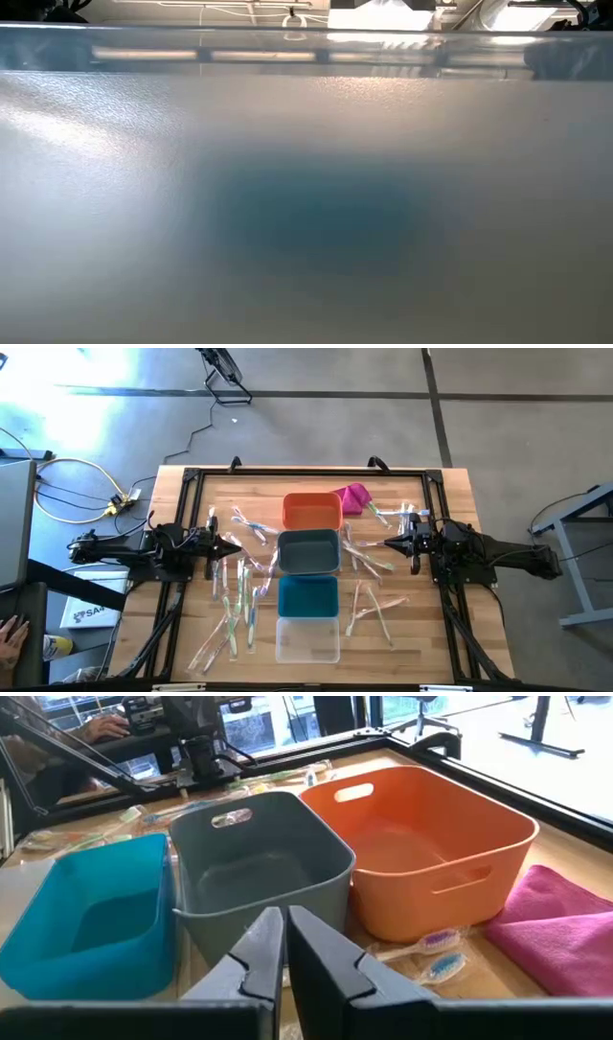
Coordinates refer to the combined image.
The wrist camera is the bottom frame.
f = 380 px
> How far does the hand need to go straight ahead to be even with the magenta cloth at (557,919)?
12.9 cm.
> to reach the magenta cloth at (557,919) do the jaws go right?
Yes.
